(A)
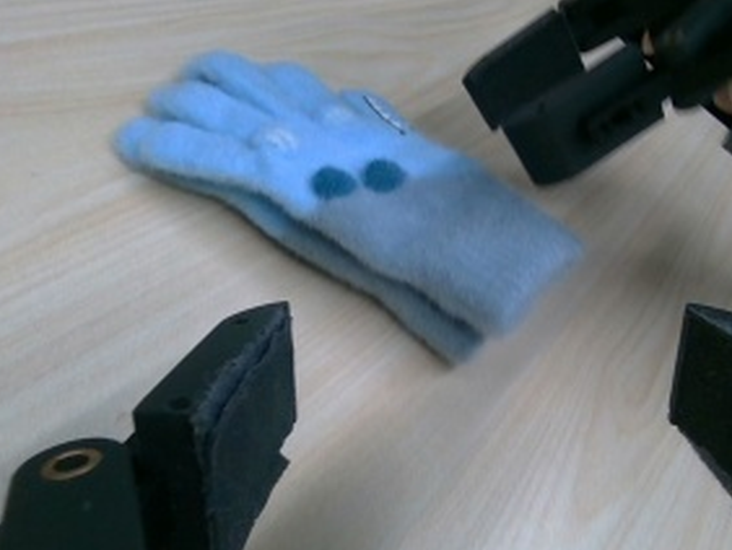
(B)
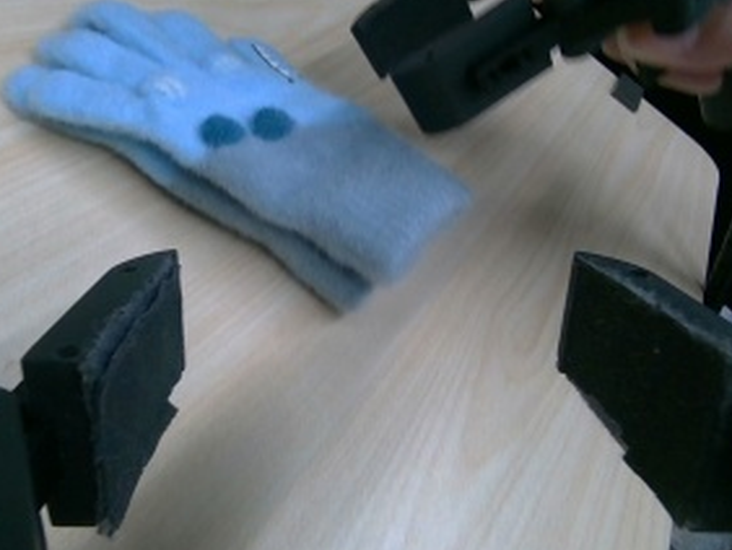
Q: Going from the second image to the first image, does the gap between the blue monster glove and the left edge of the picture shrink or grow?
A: grow
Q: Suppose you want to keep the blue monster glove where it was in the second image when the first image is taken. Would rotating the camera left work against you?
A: yes
